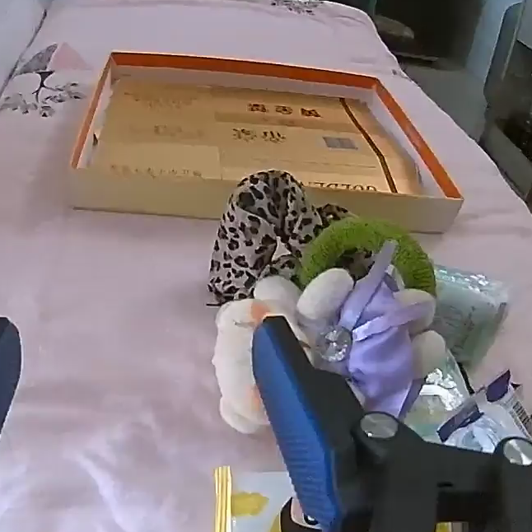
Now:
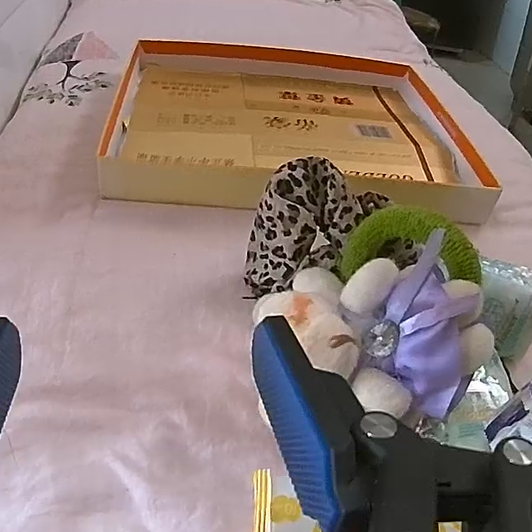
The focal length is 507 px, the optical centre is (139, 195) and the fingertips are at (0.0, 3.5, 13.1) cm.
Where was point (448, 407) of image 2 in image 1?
[401, 408]
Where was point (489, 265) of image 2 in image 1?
[446, 274]
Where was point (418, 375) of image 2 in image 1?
[372, 378]
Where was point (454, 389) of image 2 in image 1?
[406, 392]
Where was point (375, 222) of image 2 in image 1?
[334, 233]
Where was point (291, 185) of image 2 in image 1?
[253, 198]
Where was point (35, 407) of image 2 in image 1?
[14, 407]
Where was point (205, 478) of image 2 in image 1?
[172, 475]
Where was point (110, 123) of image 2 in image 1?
[82, 135]
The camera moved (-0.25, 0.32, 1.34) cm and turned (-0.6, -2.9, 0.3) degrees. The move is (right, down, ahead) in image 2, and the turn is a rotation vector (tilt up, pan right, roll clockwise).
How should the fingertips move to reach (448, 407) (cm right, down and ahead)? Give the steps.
In image 1: (401, 408)
Lens distortion: too large to triangulate
Estimated depth ≈ 16.6 cm
Right of the camera ≈ 12.7 cm
Down from the camera ≈ 8.6 cm
From the fingertips = (right, down, depth) − fingertips = (12.7, 8.6, 16.6) − (0.0, 3.5, 13.1) = (12.7, 5.1, 3.5) cm
Is that point where the fingertips would close? no
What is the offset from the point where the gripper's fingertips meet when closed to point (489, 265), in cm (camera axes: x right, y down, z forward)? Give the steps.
In image 1: (446, 274)
Lens distortion: too large to triangulate
Estimated depth ≈ 22.9 cm
Right of the camera ≈ 19.3 cm
Down from the camera ≈ 3.8 cm
From the fingertips = (right, down, depth) − fingertips = (19.3, 3.8, 22.9) − (0.0, 3.5, 13.1) = (19.3, 0.3, 9.8) cm
Is that point where the fingertips would close? no
